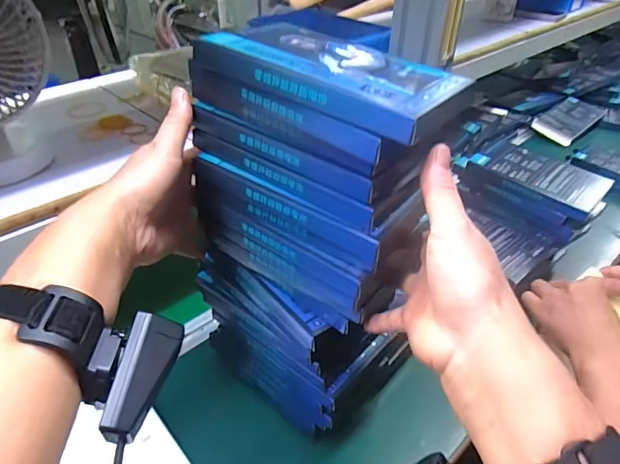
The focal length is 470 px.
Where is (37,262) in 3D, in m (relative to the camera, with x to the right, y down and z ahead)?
(-0.155, 0.017, 0.266)

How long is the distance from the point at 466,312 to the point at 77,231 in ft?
0.753

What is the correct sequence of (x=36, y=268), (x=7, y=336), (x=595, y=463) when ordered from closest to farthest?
(x=595, y=463), (x=7, y=336), (x=36, y=268)

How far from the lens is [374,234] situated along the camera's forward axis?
12.11 inches

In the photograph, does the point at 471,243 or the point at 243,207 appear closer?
the point at 471,243

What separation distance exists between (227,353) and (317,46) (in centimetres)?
36.2

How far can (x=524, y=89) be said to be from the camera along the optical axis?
1.185 metres

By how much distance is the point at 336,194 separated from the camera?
0.312 m

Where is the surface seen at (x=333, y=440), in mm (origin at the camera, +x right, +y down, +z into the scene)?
(25, 218, 490)

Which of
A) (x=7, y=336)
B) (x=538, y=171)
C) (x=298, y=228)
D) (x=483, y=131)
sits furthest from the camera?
(x=483, y=131)

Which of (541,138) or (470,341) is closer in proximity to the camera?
(470,341)

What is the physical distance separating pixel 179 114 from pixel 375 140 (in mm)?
162

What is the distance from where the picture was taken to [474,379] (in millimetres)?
239

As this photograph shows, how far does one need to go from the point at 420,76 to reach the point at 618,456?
0.757 ft

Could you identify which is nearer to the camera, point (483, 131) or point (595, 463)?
point (595, 463)

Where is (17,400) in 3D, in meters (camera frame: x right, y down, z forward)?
(-0.133, 0.077, 0.213)

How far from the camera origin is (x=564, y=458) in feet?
0.681

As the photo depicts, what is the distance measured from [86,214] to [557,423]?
28.2 centimetres

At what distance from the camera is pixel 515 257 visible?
592mm

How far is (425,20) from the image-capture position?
1.914 ft

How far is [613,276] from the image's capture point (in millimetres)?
579

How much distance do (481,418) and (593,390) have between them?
0.904 feet

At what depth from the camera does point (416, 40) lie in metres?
0.604
